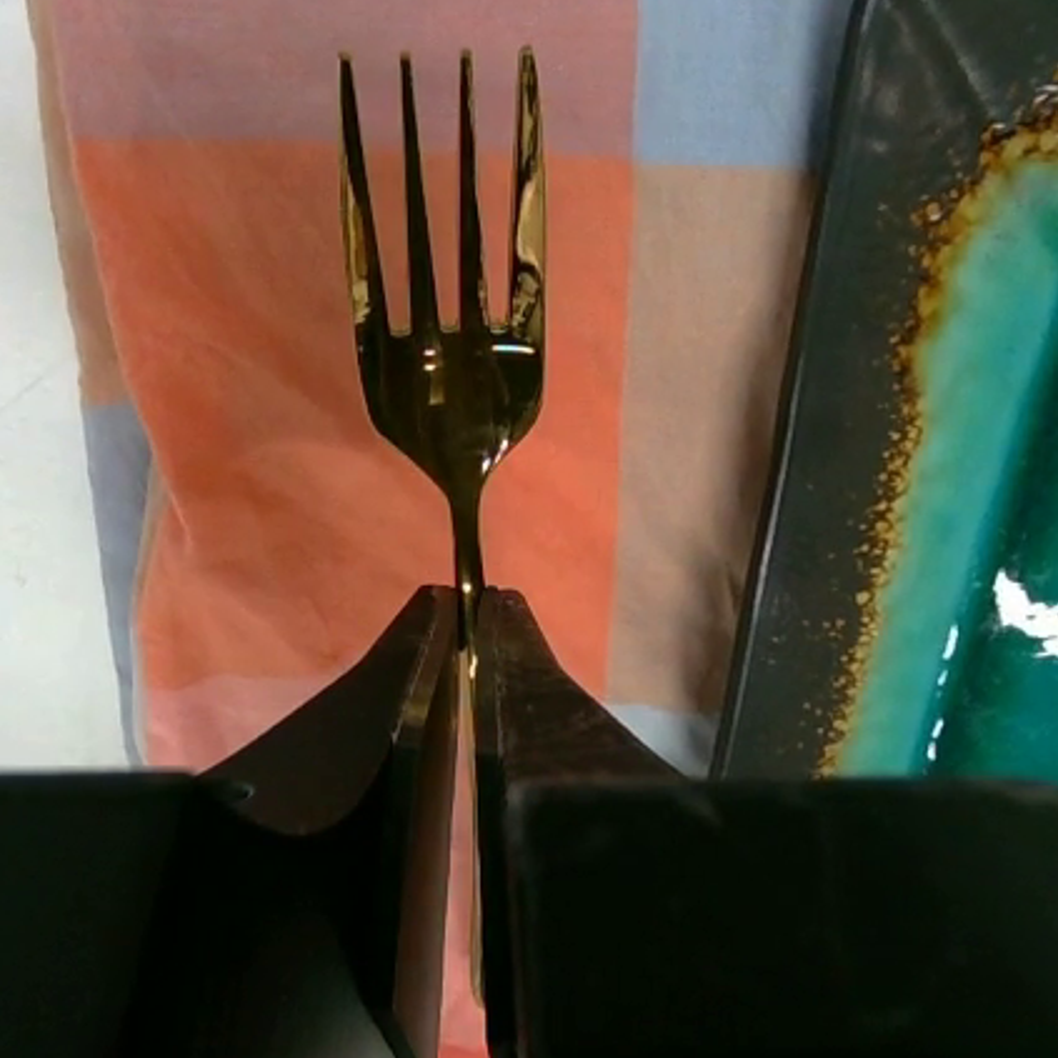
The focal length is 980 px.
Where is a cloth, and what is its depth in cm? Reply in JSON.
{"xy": [266, 534], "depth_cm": 18.2}
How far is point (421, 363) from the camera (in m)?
0.128
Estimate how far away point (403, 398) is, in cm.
13.0
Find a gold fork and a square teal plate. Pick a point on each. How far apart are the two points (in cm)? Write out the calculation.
Gold fork: at (451, 391), depth ~ 12.9 cm
Square teal plate: at (1029, 559), depth ~ 16.5 cm
Offset in the image plane ~ 9.9 cm
Depth offset = 16.5 - 12.9 = 3.6 cm
Total distance = sqrt(offset in the image plane**2 + depth offset**2) = sqrt(9.9**2 + 3.6**2) = 10.5 cm
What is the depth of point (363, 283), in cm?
12.7
